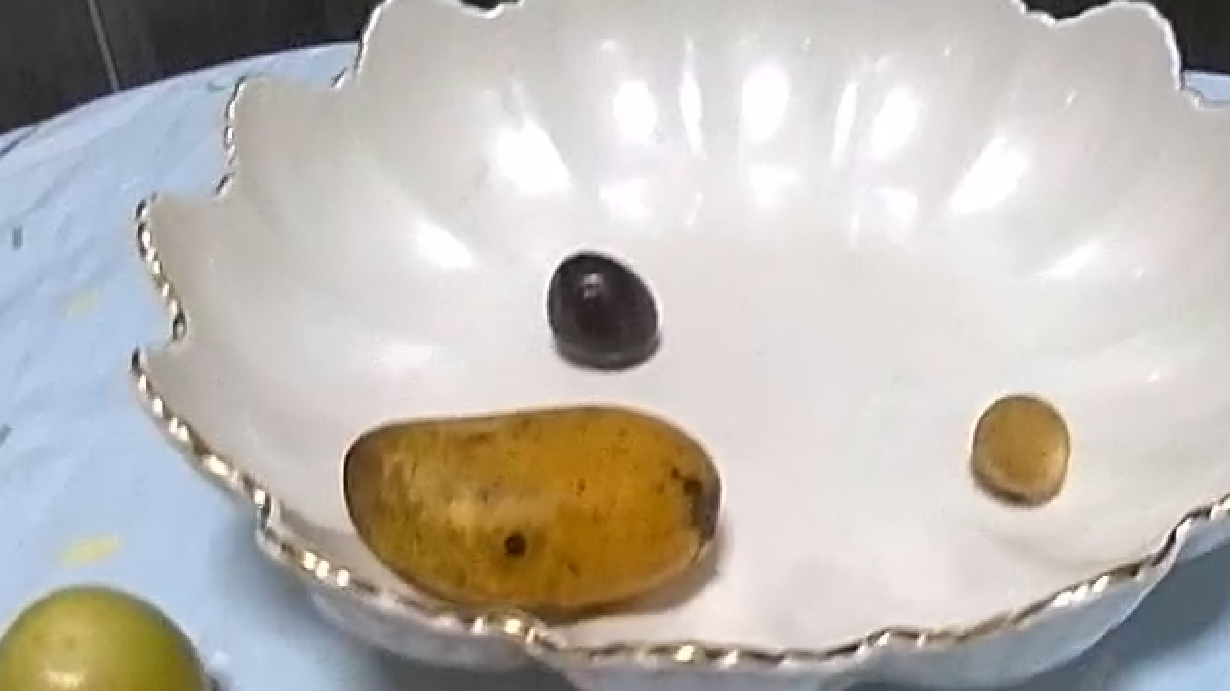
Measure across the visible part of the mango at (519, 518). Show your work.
True size ≈ 7.1 cm
Opposite edges: (355, 528), (718, 506)
Size in the image = √((718 - 355)² + (528 - 506)²) = 364 px
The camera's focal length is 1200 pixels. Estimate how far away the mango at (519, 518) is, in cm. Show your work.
Depth = focal length · true size / size in the image = 1200 · 7.1 / 364 = 23.4 cm
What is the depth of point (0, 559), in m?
0.264
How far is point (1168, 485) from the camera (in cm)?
24.0
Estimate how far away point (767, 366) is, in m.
0.304
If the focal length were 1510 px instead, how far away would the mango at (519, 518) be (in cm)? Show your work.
Depth = focal length · true size / size in the image = 1510 · 7.1 / 364 = 29.5 cm
